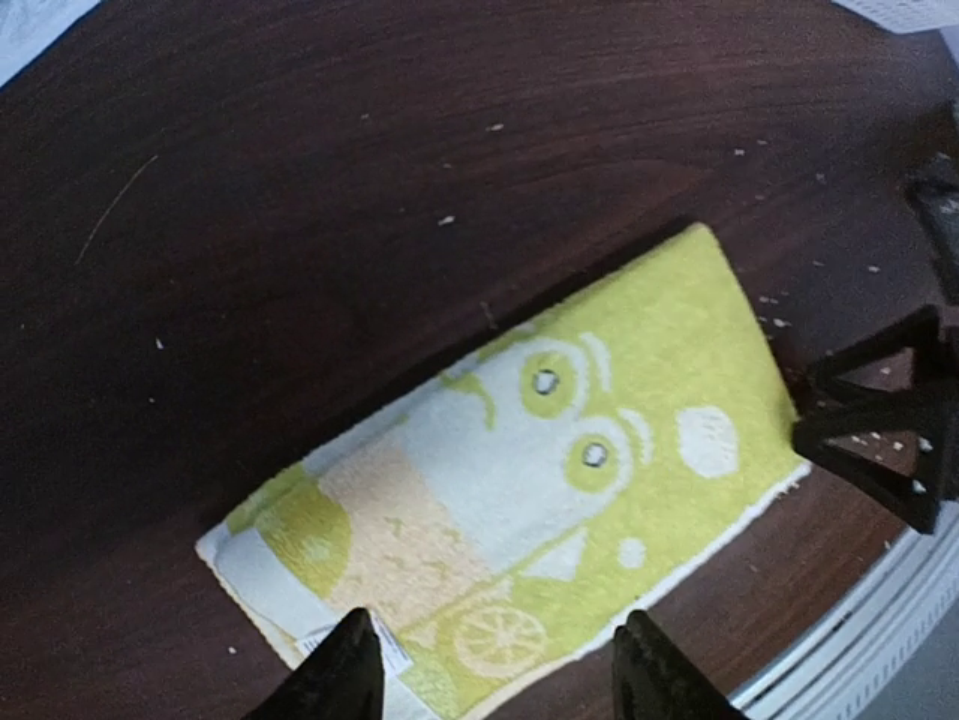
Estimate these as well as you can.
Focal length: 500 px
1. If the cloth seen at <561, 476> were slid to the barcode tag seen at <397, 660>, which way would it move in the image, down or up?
down
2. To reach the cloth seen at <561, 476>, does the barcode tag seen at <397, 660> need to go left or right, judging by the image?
right
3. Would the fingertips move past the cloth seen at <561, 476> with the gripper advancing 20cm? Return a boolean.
true
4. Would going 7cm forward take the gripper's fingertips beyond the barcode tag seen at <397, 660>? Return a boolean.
true
